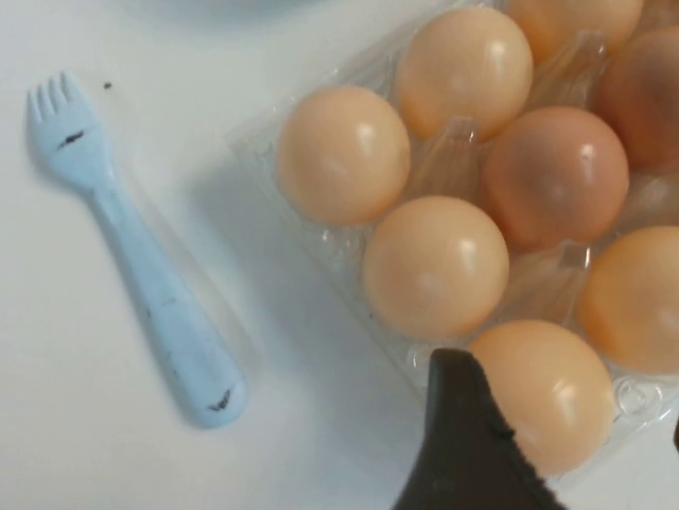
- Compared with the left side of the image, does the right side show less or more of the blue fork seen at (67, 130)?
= less
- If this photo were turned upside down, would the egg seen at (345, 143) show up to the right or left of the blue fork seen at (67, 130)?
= left
